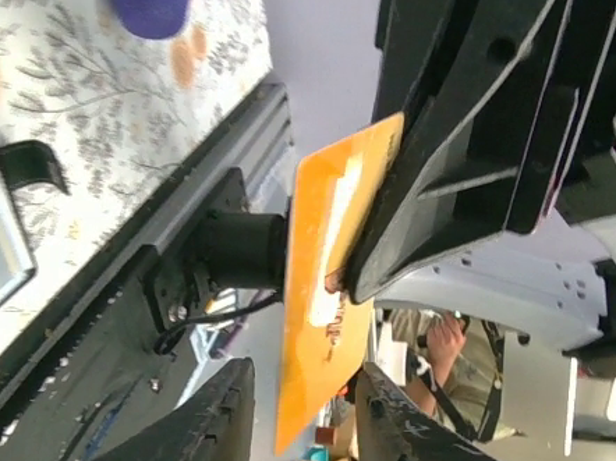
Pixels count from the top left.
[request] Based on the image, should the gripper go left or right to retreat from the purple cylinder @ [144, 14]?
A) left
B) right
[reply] B
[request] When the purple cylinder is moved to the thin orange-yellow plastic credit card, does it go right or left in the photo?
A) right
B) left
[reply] A
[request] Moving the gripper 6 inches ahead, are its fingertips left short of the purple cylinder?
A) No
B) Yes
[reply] B
